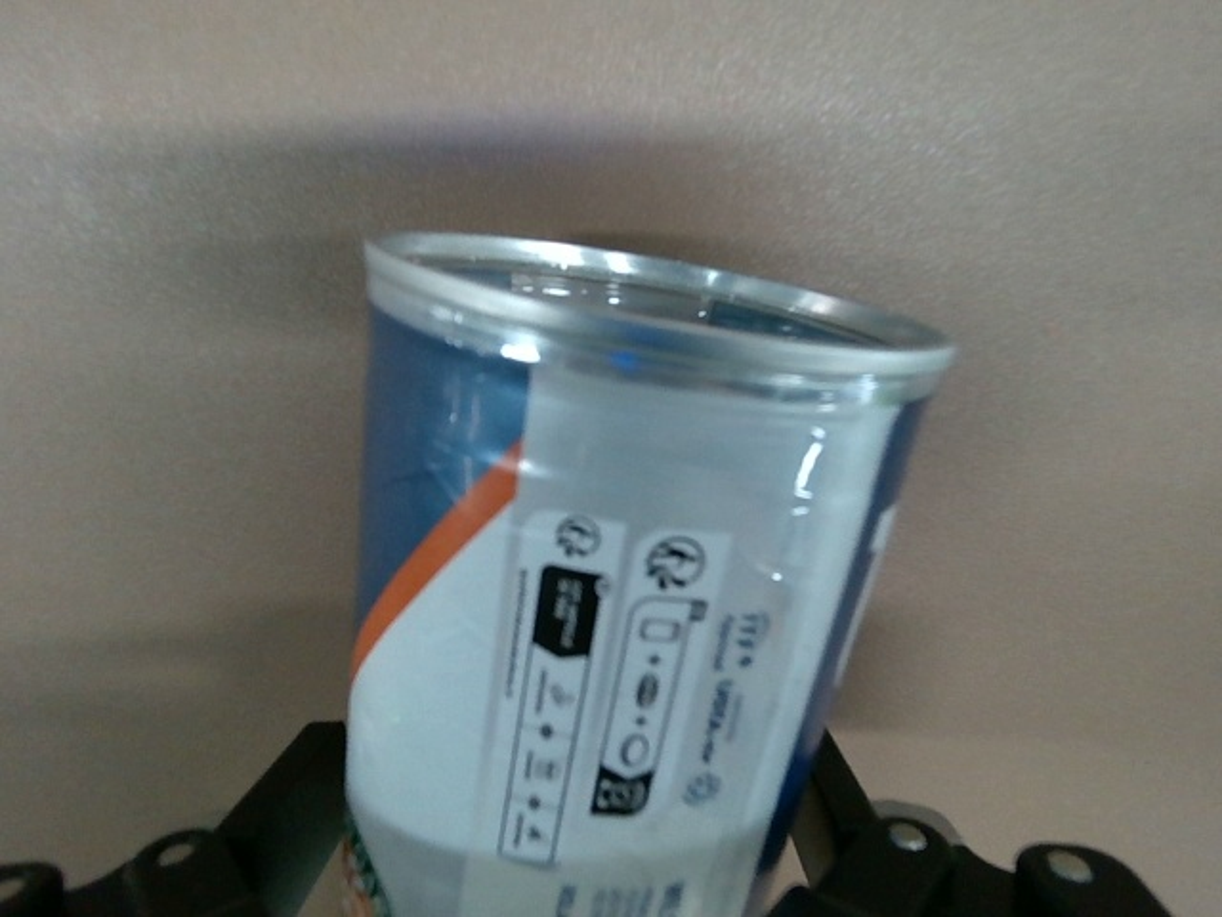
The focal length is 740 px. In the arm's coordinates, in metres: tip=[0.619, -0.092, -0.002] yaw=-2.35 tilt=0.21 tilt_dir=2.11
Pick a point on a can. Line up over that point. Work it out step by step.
Can: at (631, 631)
Where the gripper would land: (567, 730)
Offset right in the image ~ 0.016 m
Offset up in the image ~ 0.062 m
Image right, in the arm's axes = (cos(yaw), sin(yaw)) = (cos(-2.35), sin(-2.35)) = (-0.703, -0.711)
Image up, in the arm's axes = (-sin(yaw), cos(yaw)) = (0.711, -0.703)
Move = offset right * image right + offset up * image up = 0.016 * (-0.703, -0.711) + 0.062 * (0.711, -0.703) = (0.033, -0.055) m
New position = tip + move = (0.619, -0.092) + (0.033, -0.055) = (0.652, -0.147) m
Length of the move = sqrt(0.033**2 + (-0.055)**2) = 0.064 m
Lined up before the move (within 0.02 m)? 0.064 >= 0.02, so no
